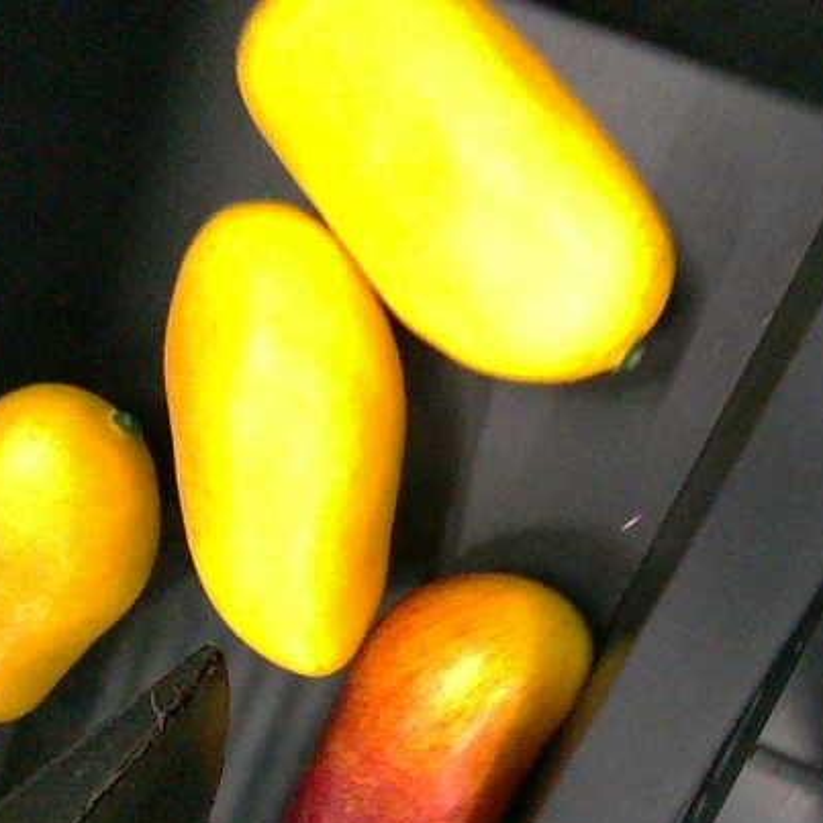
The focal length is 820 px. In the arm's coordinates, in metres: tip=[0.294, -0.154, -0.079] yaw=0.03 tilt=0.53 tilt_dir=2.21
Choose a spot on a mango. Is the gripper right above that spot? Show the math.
Mango: pixel (286, 429)
Going straight down, the gripper lands at: (649, 570)
Gap right in the image ≈ -0.085 m
Gap up in the image ≈ 0.029 m
Image right, in the arm's axes = (cos(yaw), sin(yaw)) = (cos(0.03), sin(0.03)) = (1.000, 0.030)
Image up, in the arm's axes = (-sin(yaw), cos(yaw)) = (-0.030, 1.000)
Move = gap right × image right + gap up × image up = -0.085 × (1.000, 0.030) + 0.029 × (-0.030, 1.000) = (-0.086, 0.026) m
Goal = tip + move = (0.294, -0.154) + (-0.086, 0.026) = (0.208, -0.128) m
Distance to move = √((-0.086)² + 0.026²) = 0.090 m
Lined up (within 0.02 m)? 0.090 ≥ 0.02, so no
